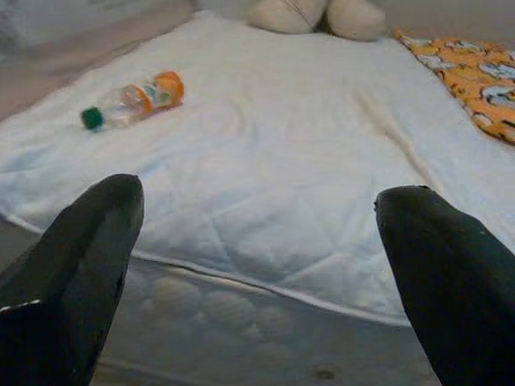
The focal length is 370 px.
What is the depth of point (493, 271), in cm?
6.1
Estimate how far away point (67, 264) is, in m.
0.061
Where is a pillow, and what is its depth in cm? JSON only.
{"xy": [475, 70], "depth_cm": 100.3}
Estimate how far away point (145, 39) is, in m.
0.989
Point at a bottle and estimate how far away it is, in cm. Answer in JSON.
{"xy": [128, 104], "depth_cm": 56.9}
